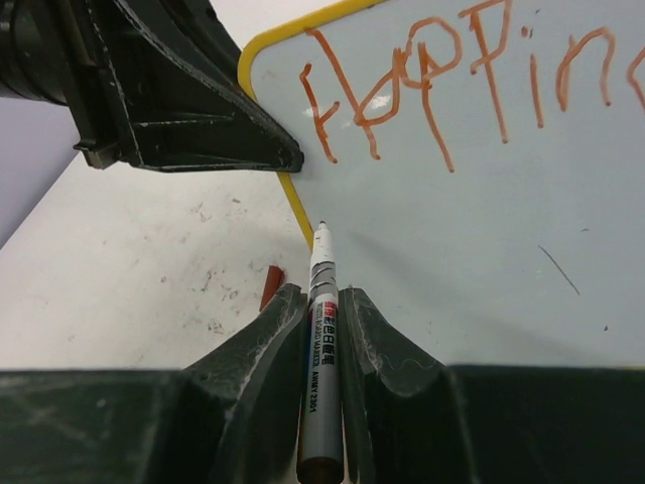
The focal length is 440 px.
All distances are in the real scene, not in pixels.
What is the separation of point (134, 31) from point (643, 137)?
0.689ft

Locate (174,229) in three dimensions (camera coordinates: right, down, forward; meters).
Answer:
(-0.163, -0.014, 0.488)

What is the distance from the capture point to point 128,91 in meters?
0.196

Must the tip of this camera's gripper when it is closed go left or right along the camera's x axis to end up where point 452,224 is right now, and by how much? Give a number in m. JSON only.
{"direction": "right", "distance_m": 0.062}

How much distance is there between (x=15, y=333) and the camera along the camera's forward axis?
1.736 feet

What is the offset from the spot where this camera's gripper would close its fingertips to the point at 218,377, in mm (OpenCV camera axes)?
(-17, 4, -77)

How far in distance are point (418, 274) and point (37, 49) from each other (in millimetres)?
215

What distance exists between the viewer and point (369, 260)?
0.776 ft

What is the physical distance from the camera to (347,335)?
10.0 cm

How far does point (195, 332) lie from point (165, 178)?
0.232 metres

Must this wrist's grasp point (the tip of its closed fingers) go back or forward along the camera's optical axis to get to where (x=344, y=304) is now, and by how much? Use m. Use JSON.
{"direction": "back", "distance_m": 0.028}

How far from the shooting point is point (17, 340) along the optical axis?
52.0 centimetres

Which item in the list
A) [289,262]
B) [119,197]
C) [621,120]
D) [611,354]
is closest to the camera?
[621,120]

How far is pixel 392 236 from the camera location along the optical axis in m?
0.223

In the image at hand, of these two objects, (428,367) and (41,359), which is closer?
(428,367)

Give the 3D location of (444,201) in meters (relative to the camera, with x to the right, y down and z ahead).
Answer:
(0.058, -0.019, 0.204)

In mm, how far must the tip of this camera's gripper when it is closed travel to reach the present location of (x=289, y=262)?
244

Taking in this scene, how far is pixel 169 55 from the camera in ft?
0.602

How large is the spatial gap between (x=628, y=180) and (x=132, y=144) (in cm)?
21.9

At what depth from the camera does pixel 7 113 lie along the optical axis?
0.633m

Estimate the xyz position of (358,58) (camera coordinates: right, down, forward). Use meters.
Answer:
(0.015, -0.076, 0.180)

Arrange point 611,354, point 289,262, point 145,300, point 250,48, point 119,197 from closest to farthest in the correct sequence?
point 250,48 → point 611,354 → point 289,262 → point 145,300 → point 119,197

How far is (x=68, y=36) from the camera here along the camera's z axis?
186 millimetres

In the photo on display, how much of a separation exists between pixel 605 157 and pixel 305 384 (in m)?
0.151

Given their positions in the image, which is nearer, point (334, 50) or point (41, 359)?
point (334, 50)

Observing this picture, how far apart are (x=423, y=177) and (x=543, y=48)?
6.9cm
